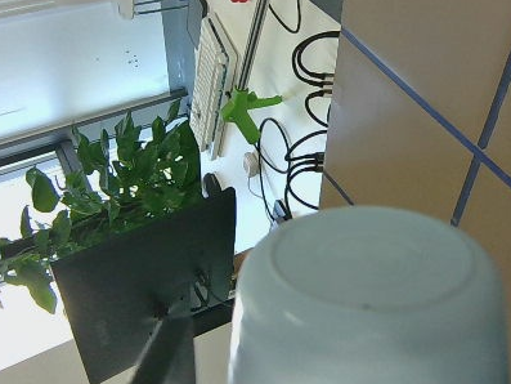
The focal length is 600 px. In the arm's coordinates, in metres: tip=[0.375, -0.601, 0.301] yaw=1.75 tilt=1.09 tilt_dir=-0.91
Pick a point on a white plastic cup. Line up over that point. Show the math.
White plastic cup: pixel (370, 309)
Where the gripper would land: (364, 336)
Offset right in the image ≈ 0.019 m
Offset up in the image ≈ 0.036 m
Image right, in the arm's axes = (cos(yaw), sin(yaw)) = (cos(1.75), sin(1.75)) = (-0.178, 0.984)
Image up, in the arm's axes = (-sin(yaw), cos(yaw)) = (-0.984, -0.178)
Move = offset right · image right + offset up · image up = 0.019 · (-0.178, 0.984) + 0.036 · (-0.984, -0.178) = (-0.039, 0.012) m
New position = tip + move = (0.375, -0.601) + (-0.039, 0.012) = (0.336, -0.589) m
Distance to move = √((-0.039)² + 0.012²) = 0.041 m
Lined up before moving (within 0.02 m)? 0.041 ≥ 0.02, so no
